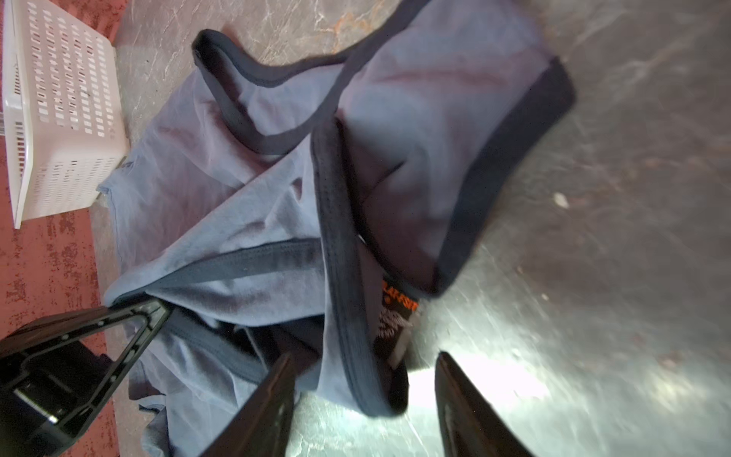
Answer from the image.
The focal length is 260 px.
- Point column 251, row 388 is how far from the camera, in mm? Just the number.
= 182
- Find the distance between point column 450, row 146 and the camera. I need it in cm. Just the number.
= 11.4
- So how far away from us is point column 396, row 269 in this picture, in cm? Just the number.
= 13.3
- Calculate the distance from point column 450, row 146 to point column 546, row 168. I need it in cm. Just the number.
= 4.1
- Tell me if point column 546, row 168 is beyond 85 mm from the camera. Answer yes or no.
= yes
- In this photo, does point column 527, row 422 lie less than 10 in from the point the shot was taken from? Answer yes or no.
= yes
